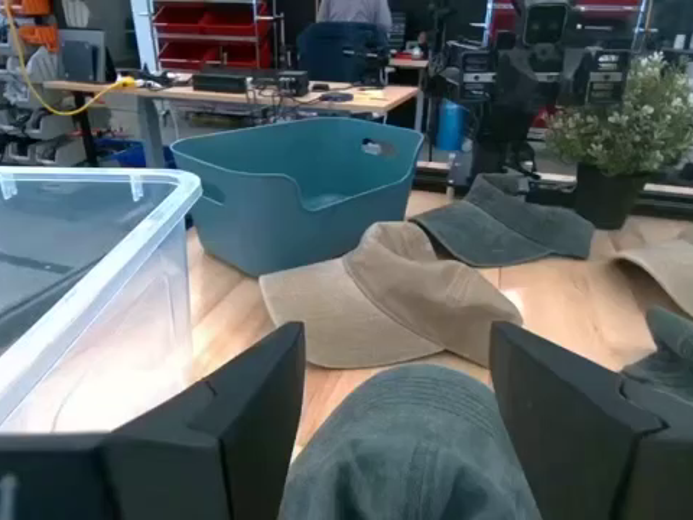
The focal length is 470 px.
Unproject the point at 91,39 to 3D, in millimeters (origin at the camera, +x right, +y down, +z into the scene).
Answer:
(-1221, -1056, 2261)

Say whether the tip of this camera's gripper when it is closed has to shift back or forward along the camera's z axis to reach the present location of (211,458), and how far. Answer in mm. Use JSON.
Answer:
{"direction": "back", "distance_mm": 53}

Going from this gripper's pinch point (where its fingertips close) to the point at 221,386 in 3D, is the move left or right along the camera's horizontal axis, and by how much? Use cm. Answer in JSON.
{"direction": "left", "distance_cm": 3.2}

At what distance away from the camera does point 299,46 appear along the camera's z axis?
258.1 cm

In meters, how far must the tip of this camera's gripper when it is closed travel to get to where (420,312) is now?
0.26

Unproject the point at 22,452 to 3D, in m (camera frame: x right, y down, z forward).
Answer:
(-0.025, 0.015, 0.036)

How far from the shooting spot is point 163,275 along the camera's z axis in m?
0.29

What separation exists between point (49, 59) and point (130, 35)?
0.42 meters

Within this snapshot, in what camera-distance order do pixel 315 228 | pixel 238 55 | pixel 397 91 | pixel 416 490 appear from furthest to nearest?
pixel 238 55 > pixel 397 91 > pixel 315 228 > pixel 416 490

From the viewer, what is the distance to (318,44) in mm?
2568

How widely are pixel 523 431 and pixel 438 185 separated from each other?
0.70 m

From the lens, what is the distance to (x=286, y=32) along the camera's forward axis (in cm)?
322.1

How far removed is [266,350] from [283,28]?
11.547 ft

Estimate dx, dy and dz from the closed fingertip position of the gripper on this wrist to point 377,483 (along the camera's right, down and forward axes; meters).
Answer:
(0.001, 0.080, 0.098)

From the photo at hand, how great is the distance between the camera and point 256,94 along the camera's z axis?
6.669 ft

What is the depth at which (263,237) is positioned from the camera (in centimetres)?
45.5

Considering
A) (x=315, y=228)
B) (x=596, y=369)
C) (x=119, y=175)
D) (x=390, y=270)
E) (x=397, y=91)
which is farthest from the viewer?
(x=397, y=91)

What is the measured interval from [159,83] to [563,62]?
2141 mm

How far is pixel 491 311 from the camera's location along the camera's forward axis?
354 mm

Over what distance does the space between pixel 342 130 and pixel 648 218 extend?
1.510 ft

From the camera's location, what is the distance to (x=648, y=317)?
387mm

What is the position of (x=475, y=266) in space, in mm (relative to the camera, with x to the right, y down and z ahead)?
(145, 7, 520)

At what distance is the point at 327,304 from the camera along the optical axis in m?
0.38

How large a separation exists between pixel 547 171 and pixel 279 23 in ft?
9.72

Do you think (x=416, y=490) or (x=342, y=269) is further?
(x=342, y=269)

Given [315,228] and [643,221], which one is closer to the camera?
[315,228]

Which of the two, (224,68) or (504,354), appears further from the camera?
(224,68)
